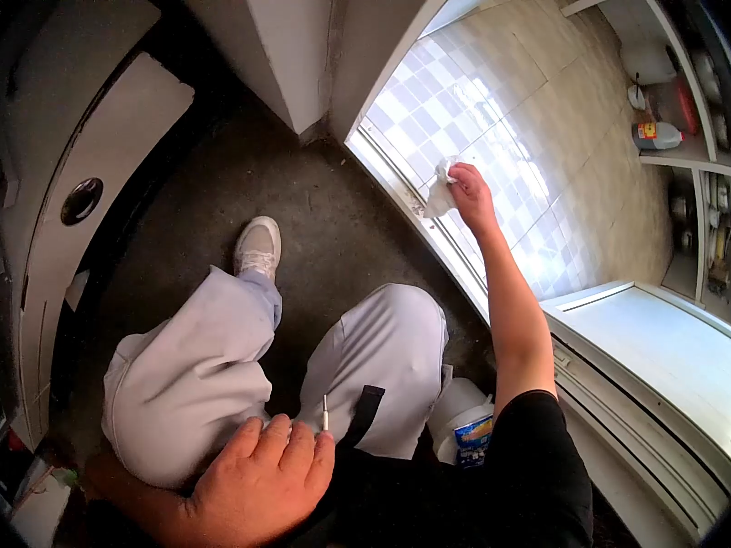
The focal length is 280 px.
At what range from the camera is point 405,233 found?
0.654 m

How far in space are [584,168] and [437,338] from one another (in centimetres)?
84.0

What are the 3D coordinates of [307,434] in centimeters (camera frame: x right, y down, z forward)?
(-5.2, 14.5, 22.1)

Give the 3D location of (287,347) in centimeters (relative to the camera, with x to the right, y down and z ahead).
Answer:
(-19.7, 18.3, 67.3)

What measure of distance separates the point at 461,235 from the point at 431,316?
1.096 ft

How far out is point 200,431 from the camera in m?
0.172

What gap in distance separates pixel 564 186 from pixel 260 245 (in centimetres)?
87.2

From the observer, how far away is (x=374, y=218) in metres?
0.626

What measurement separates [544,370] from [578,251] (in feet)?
2.287

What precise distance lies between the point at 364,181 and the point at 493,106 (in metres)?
0.418

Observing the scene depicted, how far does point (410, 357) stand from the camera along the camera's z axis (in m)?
0.361

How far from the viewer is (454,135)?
59.9 cm

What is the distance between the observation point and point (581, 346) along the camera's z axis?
20.28 inches

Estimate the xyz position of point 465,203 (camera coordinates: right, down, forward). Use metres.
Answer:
(0.170, -0.120, 0.453)

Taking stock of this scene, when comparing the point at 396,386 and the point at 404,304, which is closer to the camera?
the point at 396,386

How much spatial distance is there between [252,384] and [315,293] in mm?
402

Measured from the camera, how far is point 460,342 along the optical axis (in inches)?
28.86

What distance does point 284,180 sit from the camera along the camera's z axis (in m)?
0.574

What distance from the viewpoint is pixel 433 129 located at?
587 millimetres
